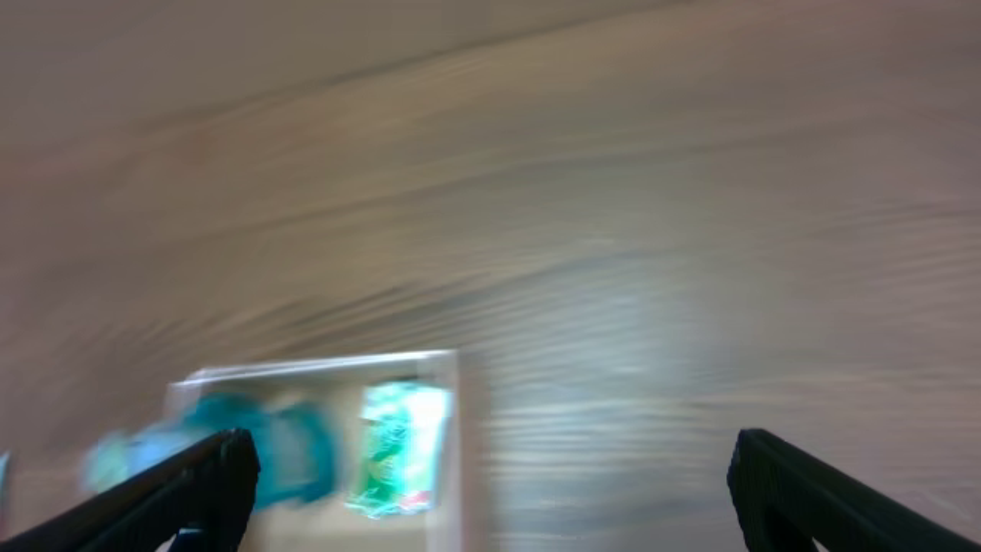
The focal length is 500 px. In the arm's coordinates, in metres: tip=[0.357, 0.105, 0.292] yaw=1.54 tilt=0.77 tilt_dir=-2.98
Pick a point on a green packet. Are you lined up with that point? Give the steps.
Green packet: pixel (406, 405)
Where the gripper would land, going straight down: (561, 445)
Error right in the image ≈ -0.117 m
Error up in the image ≈ 0.028 m
Image right, in the arm's axes = (cos(yaw), sin(yaw)) = (cos(1.54), sin(1.54)) = (0.031, 1.000)
Image up, in the arm's axes = (-sin(yaw), cos(yaw)) = (-1.000, 0.031)
Move = error right * image right + error up * image up = -0.117 * (0.031, 1.000) + 0.028 * (-1.000, 0.031) = (-0.032, -0.116) m
New position = tip + move = (0.357, 0.105) + (-0.032, -0.116) = (0.325, -0.011) m
Distance to move = sqrt((-0.032)^2 + (-0.116)^2) = 0.120 m
Lined up (within 0.02 m)? 0.120 >= 0.02, so no
